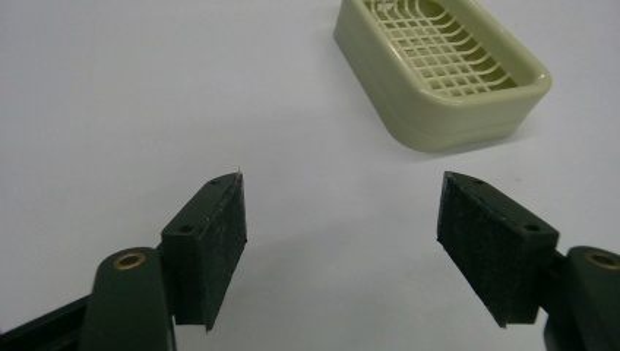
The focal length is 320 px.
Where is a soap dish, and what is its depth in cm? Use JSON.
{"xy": [439, 69], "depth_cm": 18.6}
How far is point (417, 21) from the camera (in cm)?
21.2
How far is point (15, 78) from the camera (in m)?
0.167
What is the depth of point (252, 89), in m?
0.181
